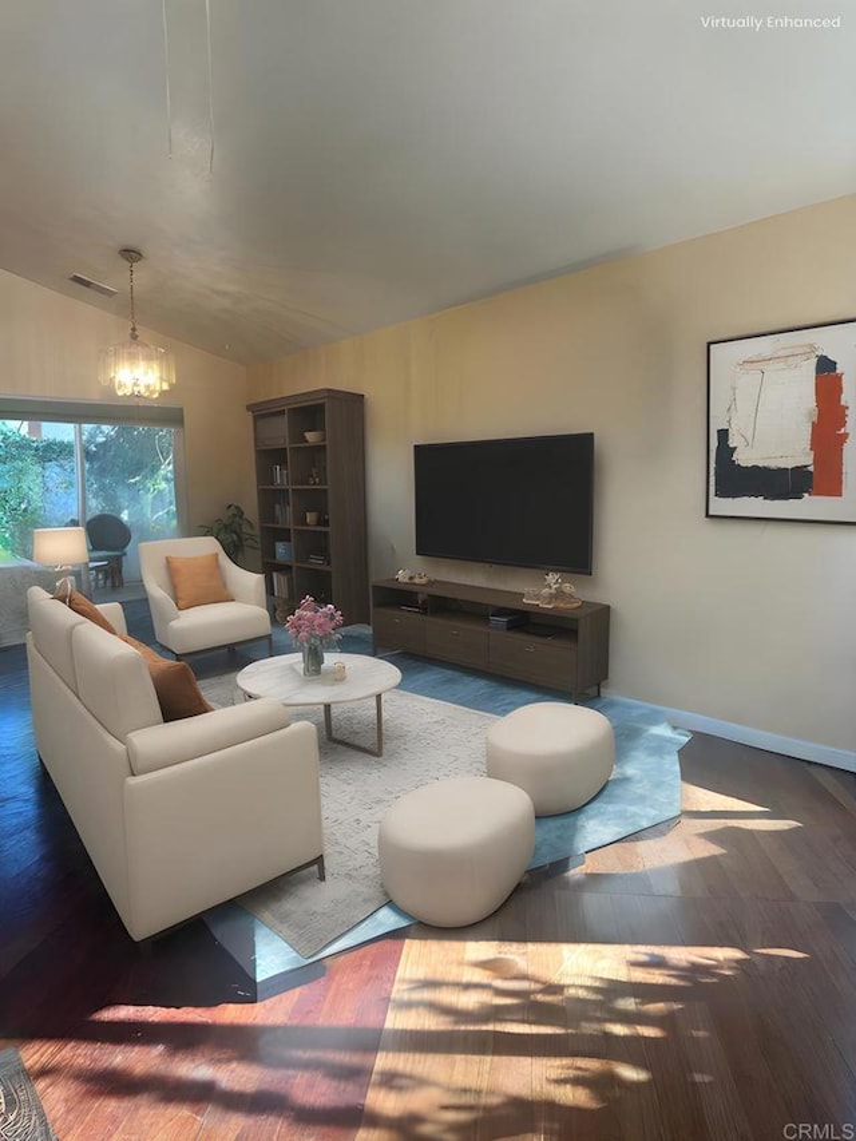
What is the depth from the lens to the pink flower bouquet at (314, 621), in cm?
343.8
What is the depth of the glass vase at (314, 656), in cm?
348.4
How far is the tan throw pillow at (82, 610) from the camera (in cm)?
288.2
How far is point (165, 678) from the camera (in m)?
2.244
